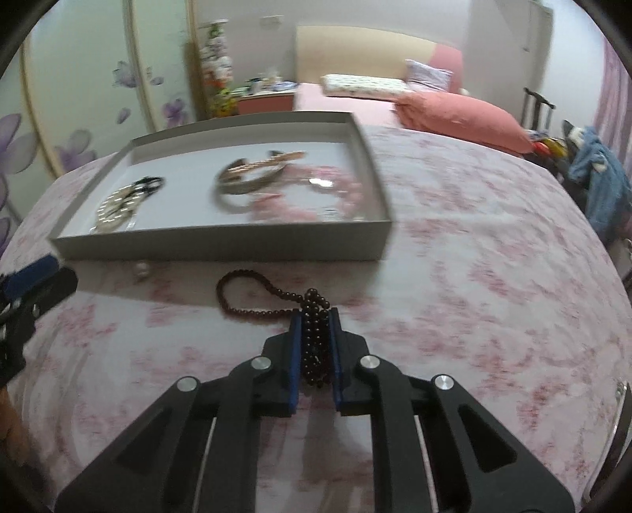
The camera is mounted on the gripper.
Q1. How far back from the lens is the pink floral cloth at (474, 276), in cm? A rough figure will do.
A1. 15 cm.

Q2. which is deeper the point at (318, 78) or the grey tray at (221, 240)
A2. The point at (318, 78).

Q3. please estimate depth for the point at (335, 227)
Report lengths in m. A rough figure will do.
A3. 0.13 m.

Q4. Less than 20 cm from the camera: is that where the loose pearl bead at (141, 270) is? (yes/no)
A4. Yes.

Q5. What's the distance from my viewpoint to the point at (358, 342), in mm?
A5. 88 mm.

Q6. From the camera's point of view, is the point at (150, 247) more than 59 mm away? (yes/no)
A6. Yes.

